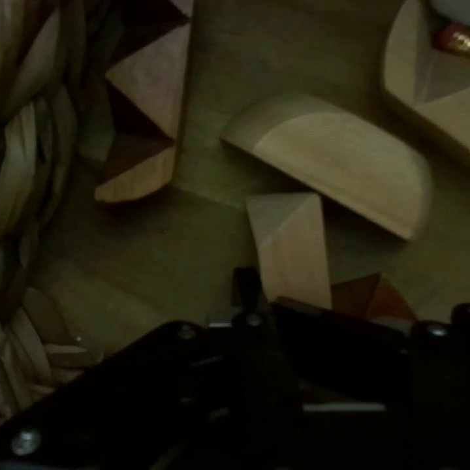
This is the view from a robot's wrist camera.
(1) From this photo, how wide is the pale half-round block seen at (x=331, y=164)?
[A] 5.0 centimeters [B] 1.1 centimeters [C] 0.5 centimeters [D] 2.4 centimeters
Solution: [D] 2.4 centimeters
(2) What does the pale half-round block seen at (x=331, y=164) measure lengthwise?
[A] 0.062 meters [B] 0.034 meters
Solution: [A] 0.062 meters
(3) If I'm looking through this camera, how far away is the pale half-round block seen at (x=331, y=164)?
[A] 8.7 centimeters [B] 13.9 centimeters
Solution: [B] 13.9 centimeters
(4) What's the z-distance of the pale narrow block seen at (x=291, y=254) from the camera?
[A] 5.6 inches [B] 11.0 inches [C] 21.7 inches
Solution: [A] 5.6 inches
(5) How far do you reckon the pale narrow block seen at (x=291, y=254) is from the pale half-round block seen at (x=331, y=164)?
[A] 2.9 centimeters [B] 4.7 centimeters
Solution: [A] 2.9 centimeters
